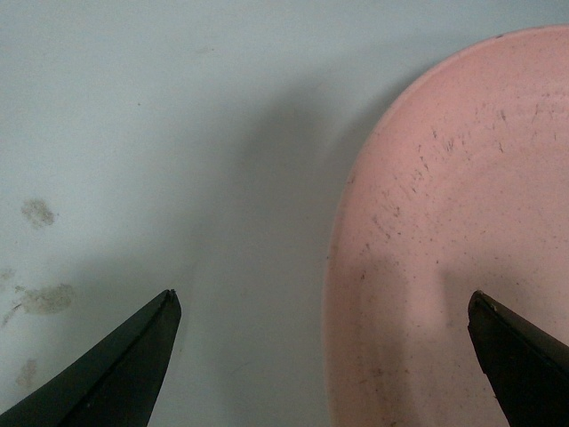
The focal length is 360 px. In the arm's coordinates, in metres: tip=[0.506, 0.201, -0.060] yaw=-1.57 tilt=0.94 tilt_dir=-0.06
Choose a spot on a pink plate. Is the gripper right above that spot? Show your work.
Pink plate: pixel (444, 231)
Spot straight below the gripper: (315, 293)
Gap right in the image ≈ 0.050 m
Gap up in the image ≈ 0.027 m
Image right, in the arm's axes = (cos(yaw), sin(yaw)) = (cos(-1.57), sin(-1.57)) = (0.001, -1.000)
Image up, in the arm's axes = (-sin(yaw), cos(yaw)) = (1.000, 0.001)
Move = gap right · image right + gap up · image up = 0.050 · (0.001, -1.000) + 0.027 · (1.000, 0.001) = (0.027, -0.050) m
New position = tip + move = (0.506, 0.201) + (0.027, -0.050) = (0.533, 0.151) m
Distance to move = √(0.027² + (-0.050)²) = 0.057 m
Lined up (within 0.02 m)? 0.057 ≥ 0.02, so no
